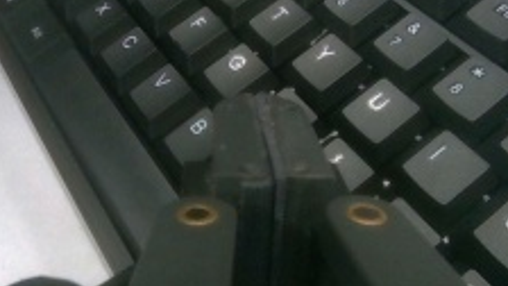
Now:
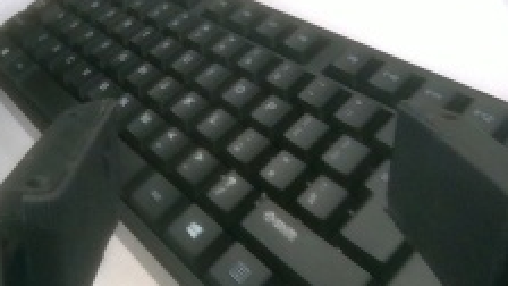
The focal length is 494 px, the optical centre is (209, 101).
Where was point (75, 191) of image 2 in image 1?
on the gripper
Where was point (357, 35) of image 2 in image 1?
out of view
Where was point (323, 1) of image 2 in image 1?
out of view
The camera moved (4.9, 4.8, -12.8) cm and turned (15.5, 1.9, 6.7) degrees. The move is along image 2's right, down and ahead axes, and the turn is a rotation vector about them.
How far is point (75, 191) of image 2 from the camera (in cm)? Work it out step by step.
Same point in image 1: it moves with the camera, so can't triangulate
Depth ~ 7.6 cm
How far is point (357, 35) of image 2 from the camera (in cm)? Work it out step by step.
Same point in image 1: out of view, so can't triangulate
Depth ~ 25.5 cm
